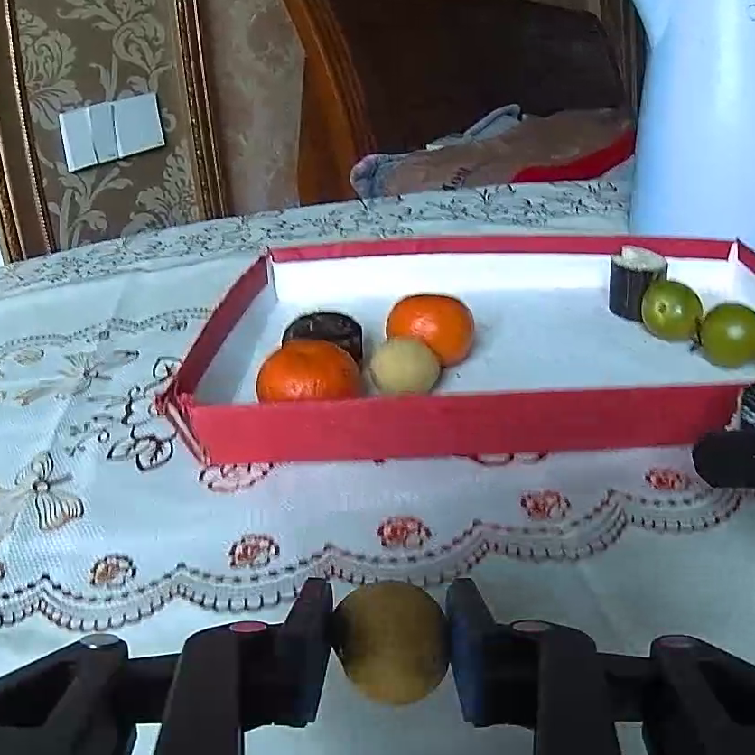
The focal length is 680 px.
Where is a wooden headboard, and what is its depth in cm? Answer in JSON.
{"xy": [406, 66], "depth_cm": 130.8}
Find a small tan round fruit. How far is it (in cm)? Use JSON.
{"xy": [392, 649], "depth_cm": 13.0}
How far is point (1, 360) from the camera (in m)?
0.397
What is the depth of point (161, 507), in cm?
25.7
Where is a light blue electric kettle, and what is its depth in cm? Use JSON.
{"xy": [722, 160], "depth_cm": 42.4}
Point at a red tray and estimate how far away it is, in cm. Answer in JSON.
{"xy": [577, 348], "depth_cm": 34.6}
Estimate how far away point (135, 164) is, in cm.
93.9
